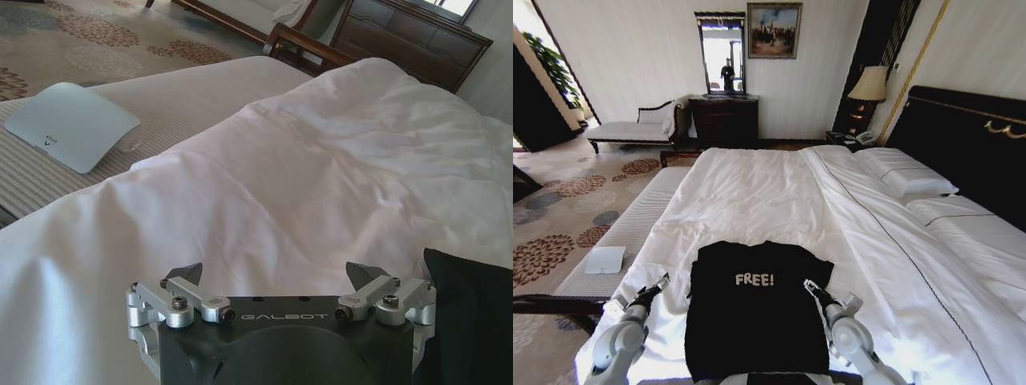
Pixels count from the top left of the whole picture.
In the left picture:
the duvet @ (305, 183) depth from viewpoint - 0.40 meters
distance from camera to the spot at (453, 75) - 2.46 meters
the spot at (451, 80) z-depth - 2.47 meters
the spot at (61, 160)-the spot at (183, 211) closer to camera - the spot at (183, 211)
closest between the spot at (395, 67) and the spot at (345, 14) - the spot at (395, 67)
